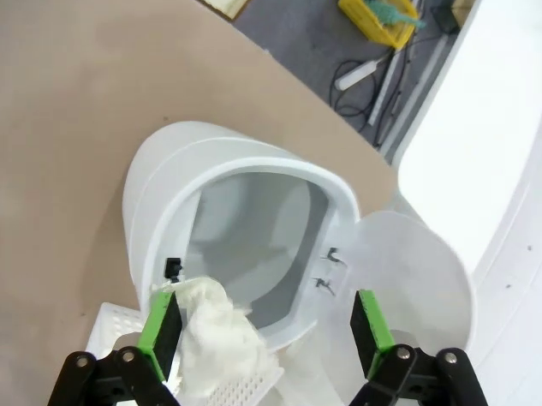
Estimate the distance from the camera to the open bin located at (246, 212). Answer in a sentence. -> The open bin located at (246, 212) sits 11.4 inches from the camera.
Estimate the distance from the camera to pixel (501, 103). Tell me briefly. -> Pixel (501, 103) sits 20.6 inches from the camera.
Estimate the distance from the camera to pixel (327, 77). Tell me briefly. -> Pixel (327, 77) sits 51.5 inches from the camera.
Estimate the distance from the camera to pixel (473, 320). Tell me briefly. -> Pixel (473, 320) sits 3.7 inches from the camera.
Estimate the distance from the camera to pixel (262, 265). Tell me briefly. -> Pixel (262, 265) sits 10.4 inches from the camera.
